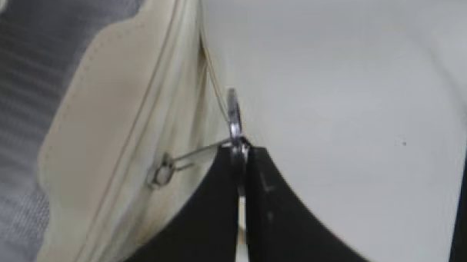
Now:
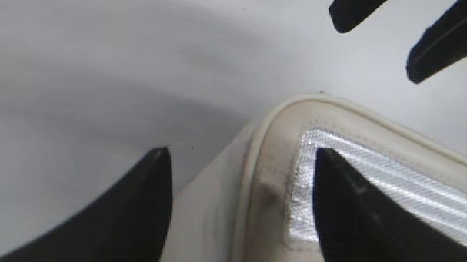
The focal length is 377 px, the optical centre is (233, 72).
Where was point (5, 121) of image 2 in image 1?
out of view
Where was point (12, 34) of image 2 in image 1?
out of view
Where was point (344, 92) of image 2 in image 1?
out of view
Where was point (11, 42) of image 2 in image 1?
out of view
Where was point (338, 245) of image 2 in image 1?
on the gripper
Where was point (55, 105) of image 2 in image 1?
out of view
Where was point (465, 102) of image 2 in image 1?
out of view
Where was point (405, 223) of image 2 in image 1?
on the gripper
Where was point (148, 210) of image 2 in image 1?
on the gripper
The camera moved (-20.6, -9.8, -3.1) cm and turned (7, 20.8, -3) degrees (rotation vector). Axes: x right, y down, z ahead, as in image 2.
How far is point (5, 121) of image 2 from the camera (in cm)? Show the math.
Same point in image 1: out of view, so can't triangulate
Depth by eye: about 26.2 cm
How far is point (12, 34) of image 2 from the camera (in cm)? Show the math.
Same point in image 1: out of view, so can't triangulate
Depth by eye: about 28.8 cm
